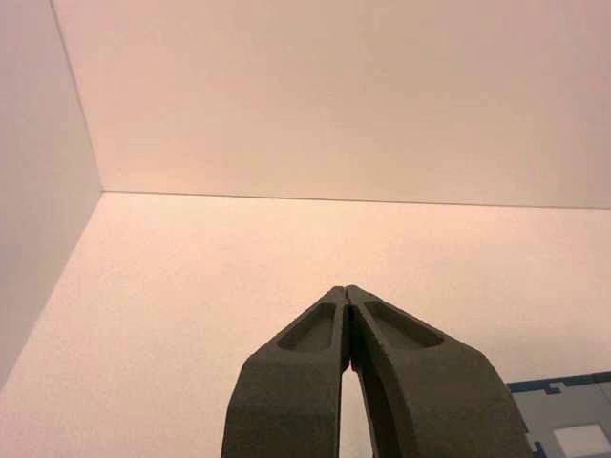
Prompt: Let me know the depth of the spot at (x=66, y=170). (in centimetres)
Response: 56.9

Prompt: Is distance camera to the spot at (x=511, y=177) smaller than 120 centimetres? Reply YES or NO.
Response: YES

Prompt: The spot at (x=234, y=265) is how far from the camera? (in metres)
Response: 0.598

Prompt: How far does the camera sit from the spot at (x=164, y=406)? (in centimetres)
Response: 44.8

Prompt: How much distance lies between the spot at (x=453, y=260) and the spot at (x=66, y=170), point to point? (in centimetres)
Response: 57.3

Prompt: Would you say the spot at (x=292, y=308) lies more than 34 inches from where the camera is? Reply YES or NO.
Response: NO

